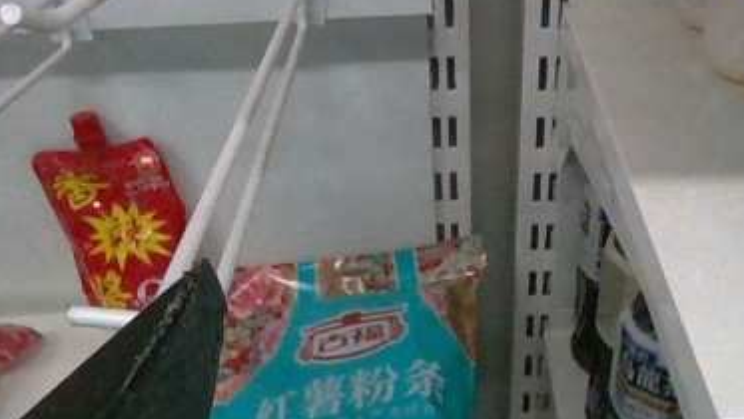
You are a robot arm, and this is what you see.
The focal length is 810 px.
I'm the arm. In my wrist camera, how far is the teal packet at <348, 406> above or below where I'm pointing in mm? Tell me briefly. Roughly 326 mm down.
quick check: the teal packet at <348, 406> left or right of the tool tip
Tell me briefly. Hmm, left.
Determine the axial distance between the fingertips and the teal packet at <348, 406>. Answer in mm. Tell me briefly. 257 mm more.
